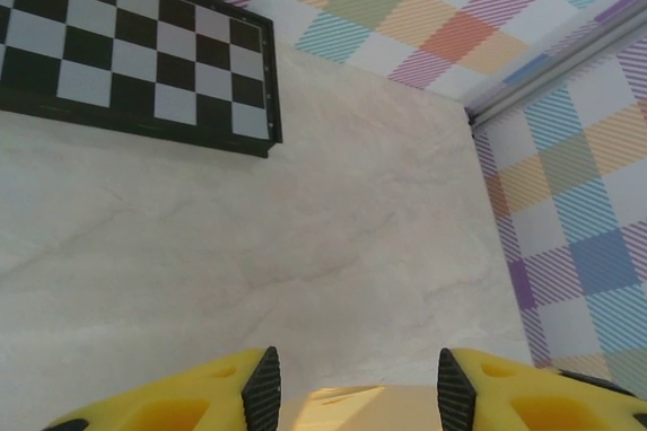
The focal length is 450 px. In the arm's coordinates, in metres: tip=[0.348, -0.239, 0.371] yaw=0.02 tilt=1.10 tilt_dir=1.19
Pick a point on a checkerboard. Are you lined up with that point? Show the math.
Checkerboard: at (116, 50)
Spot straight below the gripper: (79, 428)
Gap right in the picture ≈ -0.062 m, ignoring height (the point only appears right of the landing spot because of the viewpoint)
Gap up in the picture ≈ 0.325 m
Picture right, in the arm's axes = (cos(yaw), sin(yaw)) = (cos(0.02), sin(0.02)) = (1.000, 0.020)
Picture up, in the arm's axes = (-sin(yaw), cos(yaw)) = (-0.020, 1.000)
Move = gap right × picture right + gap up × picture up = -0.062 × (1.000, 0.020) + 0.325 × (-0.020, 1.000) = (-0.069, 0.324) m
New position = tip + move = (0.348, -0.239) + (-0.069, 0.324) = (0.279, 0.085) m
Distance to move = √((-0.069)² + 0.324²) = 0.331 m
Lined up (within 0.02 m)? 0.331 ≥ 0.02, so no
